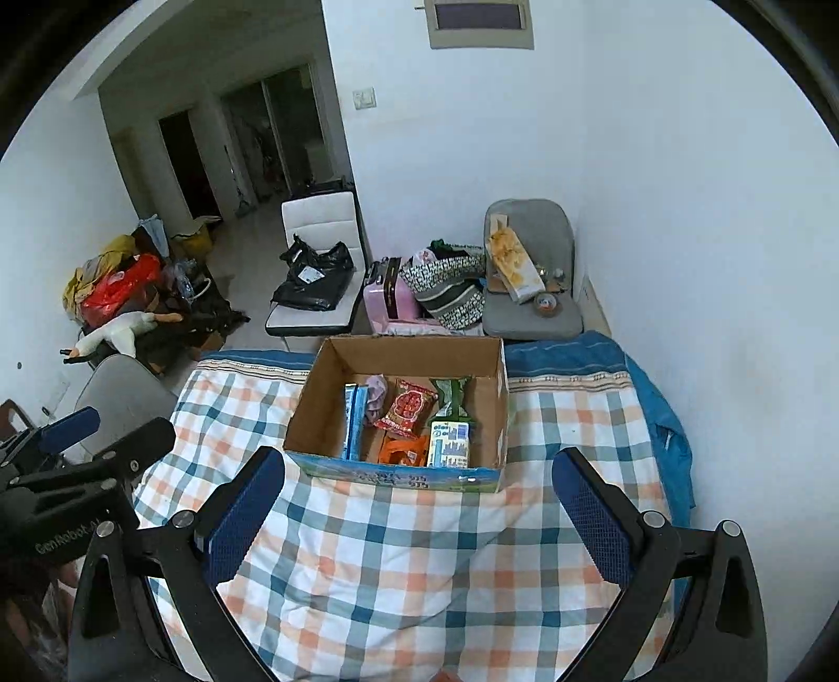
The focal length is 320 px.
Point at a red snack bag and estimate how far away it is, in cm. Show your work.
Location: (412, 403)
Opposite edges: (393, 433), (418, 385)
Apparent span = sqrt((418 - 393)**2 + (433 - 385)**2) = 54 px
Physical span ~ 10.3 cm
Depth = focal length * physical span / apparent span = 320 * 10.3 / 54 = 61.0 cm
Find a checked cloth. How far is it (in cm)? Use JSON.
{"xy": [356, 581], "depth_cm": 40.1}
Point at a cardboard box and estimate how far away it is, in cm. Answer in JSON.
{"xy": [313, 444], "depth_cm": 55.1}
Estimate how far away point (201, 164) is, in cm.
325.6
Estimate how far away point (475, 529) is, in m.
0.446
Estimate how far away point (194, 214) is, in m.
3.431
